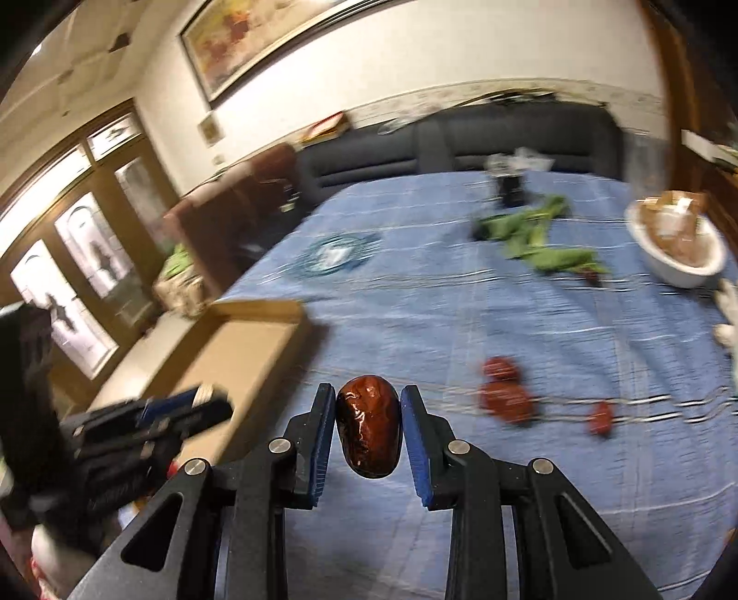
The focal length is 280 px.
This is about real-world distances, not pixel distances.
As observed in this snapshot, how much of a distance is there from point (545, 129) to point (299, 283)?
1.169m

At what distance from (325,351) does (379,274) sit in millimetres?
132

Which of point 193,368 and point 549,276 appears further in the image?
point 193,368

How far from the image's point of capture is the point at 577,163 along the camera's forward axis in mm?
784

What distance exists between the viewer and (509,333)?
233 mm

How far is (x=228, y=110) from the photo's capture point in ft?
5.410

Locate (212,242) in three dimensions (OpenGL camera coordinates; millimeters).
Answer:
(-848, 427, -1382)

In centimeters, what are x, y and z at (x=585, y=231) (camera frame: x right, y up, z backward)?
(30.8, 12.1, -29.4)

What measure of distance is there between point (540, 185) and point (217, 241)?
1536 mm

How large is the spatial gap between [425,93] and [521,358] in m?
1.499

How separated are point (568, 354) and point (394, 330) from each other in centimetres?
17.3

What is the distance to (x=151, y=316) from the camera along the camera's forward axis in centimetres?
261.5

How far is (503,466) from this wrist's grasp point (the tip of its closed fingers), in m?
0.072

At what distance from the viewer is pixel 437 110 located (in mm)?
1057

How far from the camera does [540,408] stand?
17.9 centimetres

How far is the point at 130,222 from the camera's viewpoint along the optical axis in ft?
7.368

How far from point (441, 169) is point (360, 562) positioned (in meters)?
1.338

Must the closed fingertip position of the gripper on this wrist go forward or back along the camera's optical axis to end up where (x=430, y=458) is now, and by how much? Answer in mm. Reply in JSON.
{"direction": "back", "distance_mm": 55}

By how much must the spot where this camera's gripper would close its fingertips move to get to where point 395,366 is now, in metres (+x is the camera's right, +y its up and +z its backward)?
(0.027, -0.007, -0.128)

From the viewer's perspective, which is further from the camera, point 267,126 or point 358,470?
point 267,126

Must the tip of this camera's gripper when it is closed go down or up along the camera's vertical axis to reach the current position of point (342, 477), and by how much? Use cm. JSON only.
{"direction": "down", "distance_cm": 8.5}

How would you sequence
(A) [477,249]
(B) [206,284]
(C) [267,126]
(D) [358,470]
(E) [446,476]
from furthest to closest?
(C) [267,126] > (B) [206,284] > (A) [477,249] > (D) [358,470] > (E) [446,476]

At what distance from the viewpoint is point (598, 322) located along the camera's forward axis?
19.5cm

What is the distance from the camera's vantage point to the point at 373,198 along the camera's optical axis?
584mm

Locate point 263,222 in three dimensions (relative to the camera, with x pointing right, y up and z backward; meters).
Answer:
(-0.596, 0.565, -1.532)

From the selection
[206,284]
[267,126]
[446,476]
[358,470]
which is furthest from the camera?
[267,126]

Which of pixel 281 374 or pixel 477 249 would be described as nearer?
pixel 281 374
